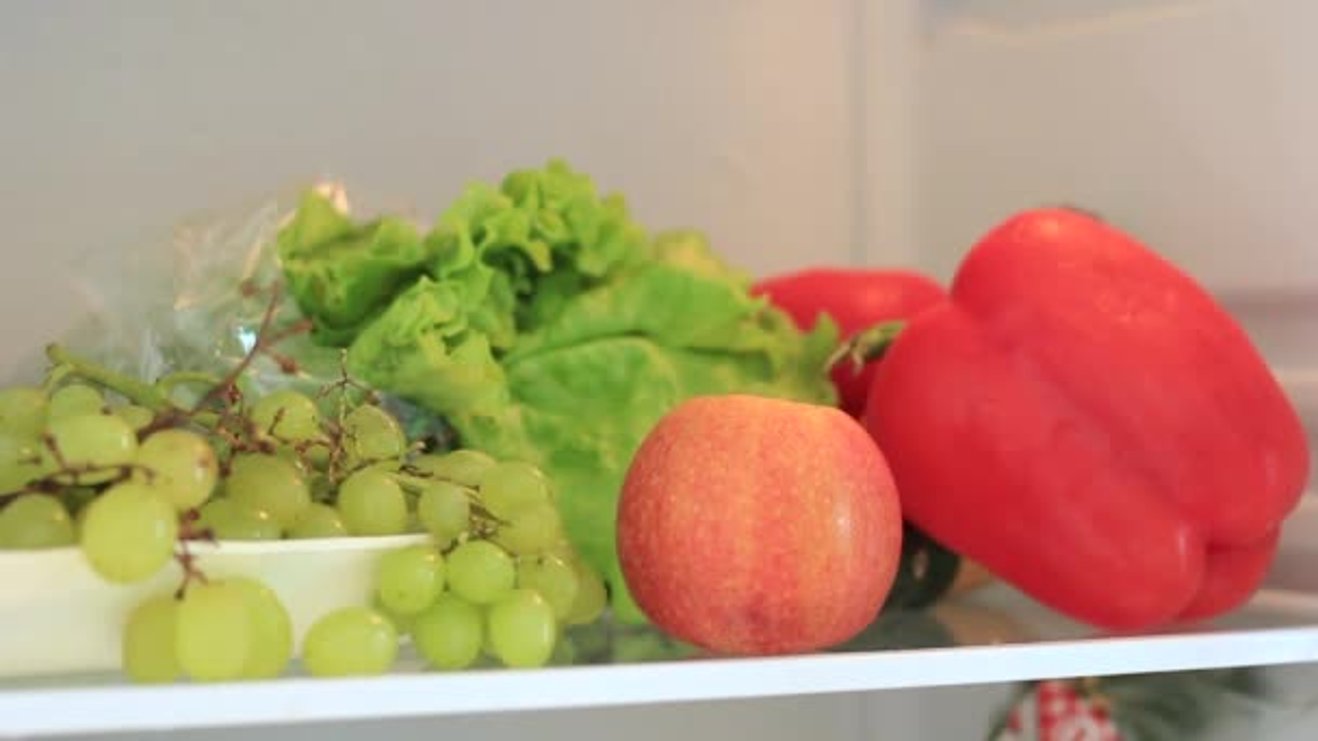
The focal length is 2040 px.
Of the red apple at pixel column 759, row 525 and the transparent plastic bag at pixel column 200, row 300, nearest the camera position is the red apple.
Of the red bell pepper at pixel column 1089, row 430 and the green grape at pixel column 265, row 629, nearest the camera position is the green grape.
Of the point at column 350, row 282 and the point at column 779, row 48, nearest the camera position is the point at column 350, row 282.
